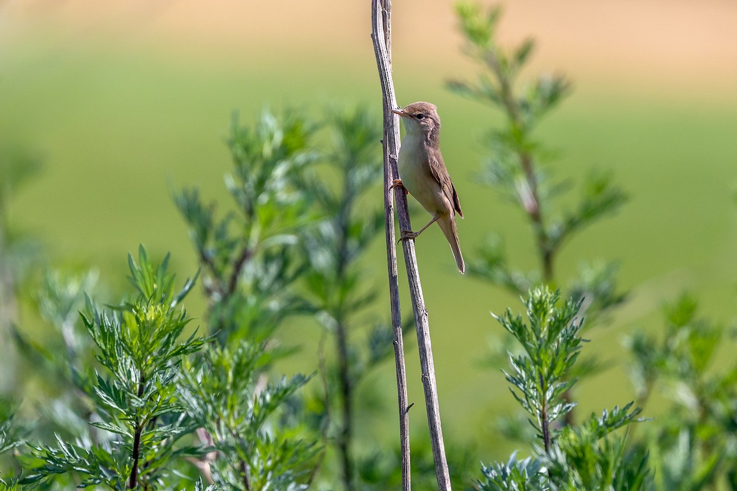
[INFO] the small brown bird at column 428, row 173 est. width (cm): 4
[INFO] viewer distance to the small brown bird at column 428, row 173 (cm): 72
